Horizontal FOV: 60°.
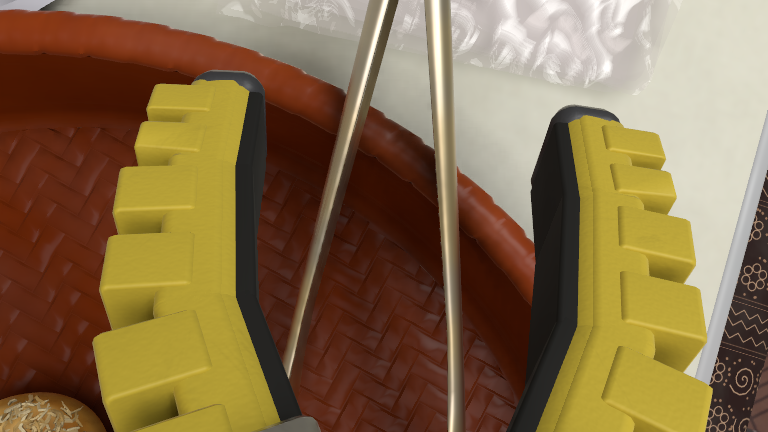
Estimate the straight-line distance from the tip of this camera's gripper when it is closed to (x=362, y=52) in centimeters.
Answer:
7.3

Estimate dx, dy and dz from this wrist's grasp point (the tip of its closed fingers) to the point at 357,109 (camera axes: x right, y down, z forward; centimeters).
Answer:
(-1.1, -2.3, 6.4)

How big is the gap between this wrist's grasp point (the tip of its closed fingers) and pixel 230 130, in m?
0.032

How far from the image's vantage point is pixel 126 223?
9.7 centimetres

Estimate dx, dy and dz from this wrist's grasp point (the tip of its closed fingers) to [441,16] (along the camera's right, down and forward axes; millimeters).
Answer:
(12, -47, 56)

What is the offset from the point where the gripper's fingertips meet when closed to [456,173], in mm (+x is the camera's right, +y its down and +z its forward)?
(17, -6, 70)

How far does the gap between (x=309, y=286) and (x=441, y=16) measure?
0.085 metres

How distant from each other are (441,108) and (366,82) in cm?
2.2

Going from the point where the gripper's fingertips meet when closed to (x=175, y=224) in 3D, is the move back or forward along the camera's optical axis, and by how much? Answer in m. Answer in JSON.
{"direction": "back", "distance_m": 0.027}

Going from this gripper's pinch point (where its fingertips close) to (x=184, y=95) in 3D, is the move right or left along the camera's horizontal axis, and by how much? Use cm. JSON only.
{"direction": "left", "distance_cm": 3.8}

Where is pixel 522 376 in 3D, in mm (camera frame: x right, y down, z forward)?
(50, 58, 242)

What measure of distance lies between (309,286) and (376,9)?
0.266ft

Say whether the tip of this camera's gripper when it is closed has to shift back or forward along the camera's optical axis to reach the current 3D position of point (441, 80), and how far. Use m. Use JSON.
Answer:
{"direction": "forward", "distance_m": 0.059}

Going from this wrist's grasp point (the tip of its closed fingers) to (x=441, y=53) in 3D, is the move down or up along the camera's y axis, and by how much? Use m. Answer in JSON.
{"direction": "up", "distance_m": 0.037}

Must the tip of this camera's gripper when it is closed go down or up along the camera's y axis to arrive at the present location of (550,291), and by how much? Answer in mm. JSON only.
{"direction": "down", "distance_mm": 18}

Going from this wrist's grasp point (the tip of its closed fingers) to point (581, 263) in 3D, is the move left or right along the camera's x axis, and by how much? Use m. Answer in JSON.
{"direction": "right", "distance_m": 0.025}

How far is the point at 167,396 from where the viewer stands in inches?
3.11

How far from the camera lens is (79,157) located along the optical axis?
0.241 metres

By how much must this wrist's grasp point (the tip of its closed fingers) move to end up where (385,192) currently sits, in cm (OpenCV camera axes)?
(-0.3, -0.2, 10.3)

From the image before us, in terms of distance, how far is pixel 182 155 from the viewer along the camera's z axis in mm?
105
